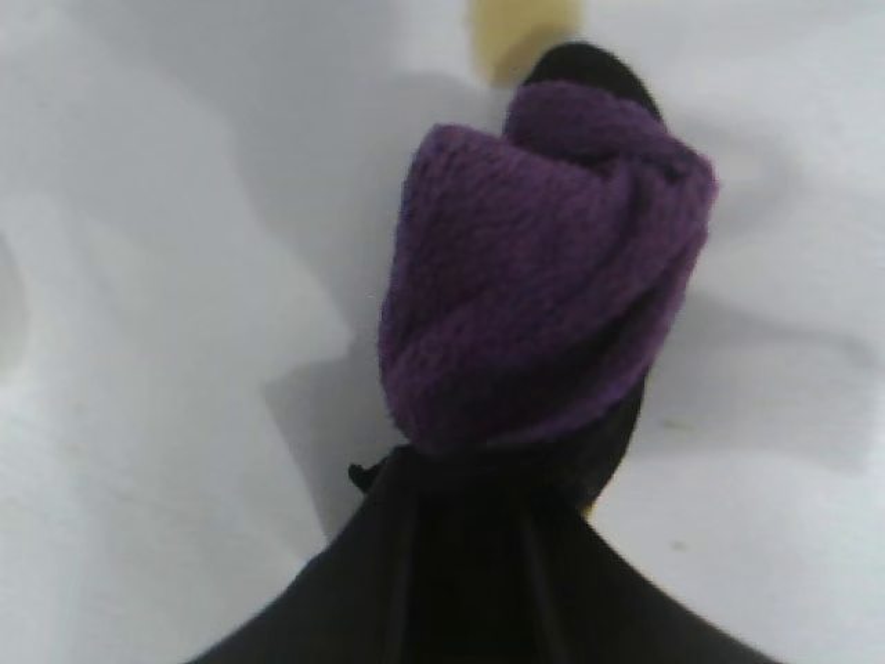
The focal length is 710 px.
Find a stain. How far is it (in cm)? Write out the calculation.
Position in the image: (515, 31)
Endpoints: (473, 42), (562, 42)
Span in pixels = 562 - 473 = 89 px
Real span ≈ 1.5 cm
Depth = focal length × real span / span in pixels = 710 × 1.5 / 89 = 12.0 cm
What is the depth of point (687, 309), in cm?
12.6
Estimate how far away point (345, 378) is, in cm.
14.8
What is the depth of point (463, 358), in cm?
11.3
